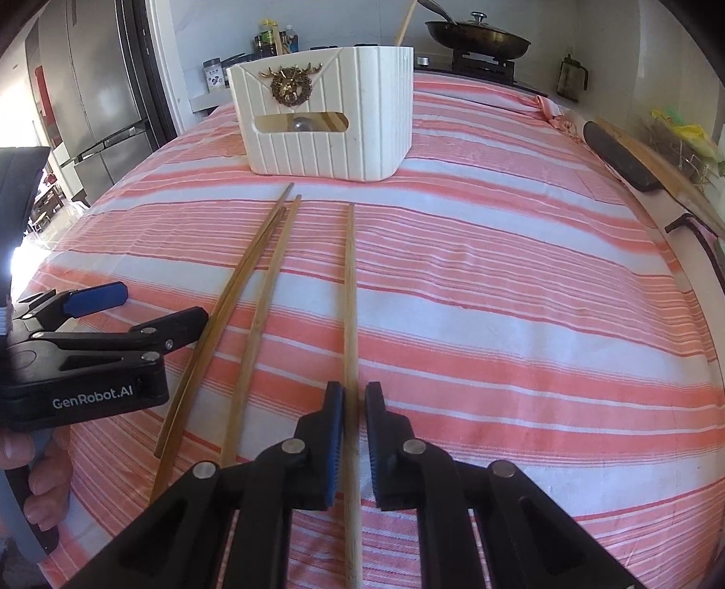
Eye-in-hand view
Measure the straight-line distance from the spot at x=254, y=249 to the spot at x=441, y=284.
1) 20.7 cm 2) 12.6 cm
2) 12.6 cm
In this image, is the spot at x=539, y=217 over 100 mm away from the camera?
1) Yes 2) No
1) Yes
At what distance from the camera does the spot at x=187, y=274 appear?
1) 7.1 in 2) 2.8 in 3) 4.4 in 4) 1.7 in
1) 7.1 in
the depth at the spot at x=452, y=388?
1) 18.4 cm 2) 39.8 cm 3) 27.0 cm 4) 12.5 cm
4) 12.5 cm
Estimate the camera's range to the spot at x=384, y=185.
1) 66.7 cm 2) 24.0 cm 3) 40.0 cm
2) 24.0 cm
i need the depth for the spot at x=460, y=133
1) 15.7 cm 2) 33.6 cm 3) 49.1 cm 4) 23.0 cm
2) 33.6 cm
